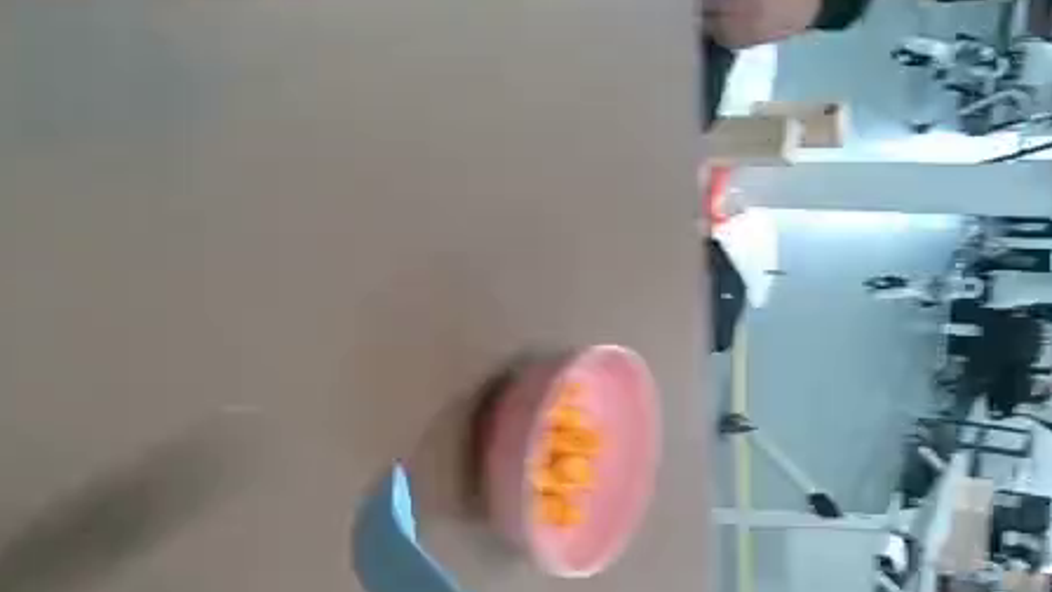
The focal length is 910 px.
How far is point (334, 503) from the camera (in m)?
0.424
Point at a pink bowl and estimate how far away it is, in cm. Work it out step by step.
Location: (618, 391)
Endpoints: (571, 353), (571, 576)
Size in the image = 576 - 353 = 223 px
Actual size ≈ 13.0 cm
Distance from the camera = focal length * actual size / size in the image = 910 * 13.0 / 223 = 53.0 cm
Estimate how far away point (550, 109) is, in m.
0.529
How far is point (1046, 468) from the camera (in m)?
6.996
